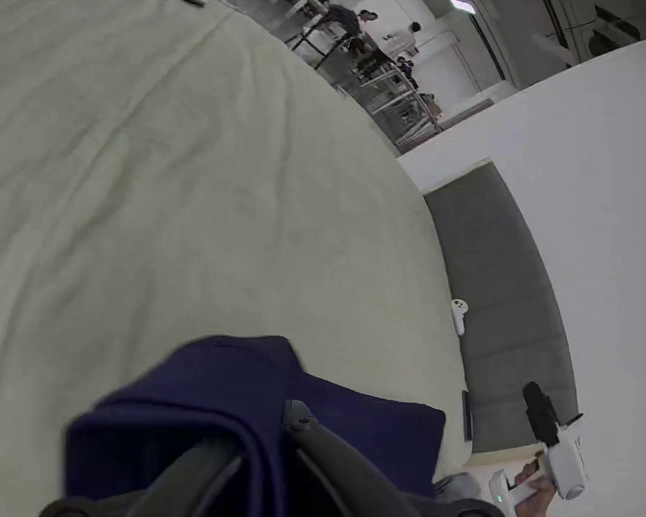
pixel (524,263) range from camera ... 88.4 cm
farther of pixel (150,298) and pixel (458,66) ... pixel (458,66)
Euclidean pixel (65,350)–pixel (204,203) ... 19.3 cm
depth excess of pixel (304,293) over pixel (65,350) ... 21.6 cm
